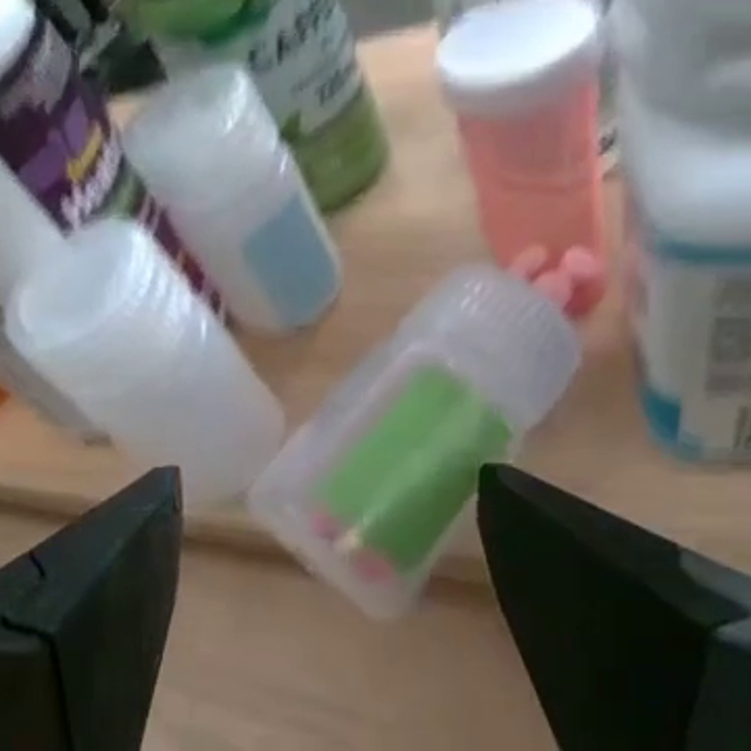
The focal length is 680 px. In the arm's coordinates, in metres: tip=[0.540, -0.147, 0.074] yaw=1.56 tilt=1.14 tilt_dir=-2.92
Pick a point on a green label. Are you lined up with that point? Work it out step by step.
Green label: pixel (418, 470)
Going straight down, the gripper lands at: (459, 634)
Error right in the picture ≈ 0.012 m (measured parallel to the ground, though from here the point appears left of the landing spot)
Error up in the picture ≈ 0.003 m
Picture right, in the arm's axes = (cos(yaw), sin(yaw)) = (cos(1.56), sin(1.56)) = (0.011, 1.000)
Picture up, in the arm's axes = (-sin(yaw), cos(yaw)) = (-1.000, 0.011)
Move = error right · picture right + error up · picture up = 0.012 · (0.011, 1.000) + 0.003 · (-1.000, 0.011) = (-0.003, 0.012) m
Target = tip + move = (0.540, -0.147) + (-0.003, 0.012) = (0.537, -0.135) m
Distance to move = √((-0.003)² + 0.012²) = 0.012 m
Lined up (within 0.02 m)? 0.012 < 0.02, so yes
